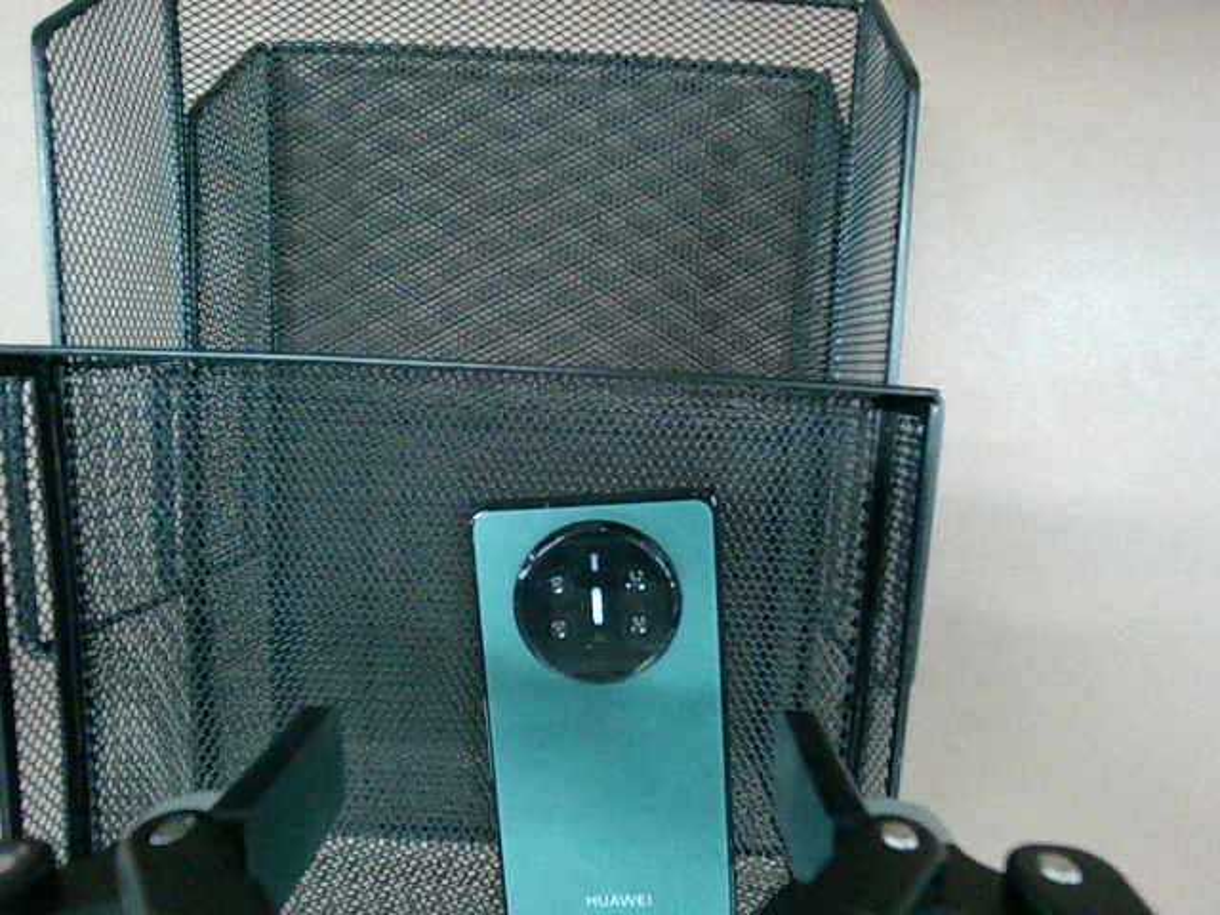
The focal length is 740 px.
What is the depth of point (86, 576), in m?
0.223
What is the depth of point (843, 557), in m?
0.242
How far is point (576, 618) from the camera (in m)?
0.208
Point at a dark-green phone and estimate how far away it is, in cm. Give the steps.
Location: (601, 725)
Opposite edges: (487, 716), (721, 705)
Size in pixels = sqrt((721 - 487)**2 + (716 - 705)**2) = 234 px
True size ~ 6.8 cm
Distance from the camera = focal length * true size / size in pixels = 740 * 6.8 / 234 = 21.5 cm
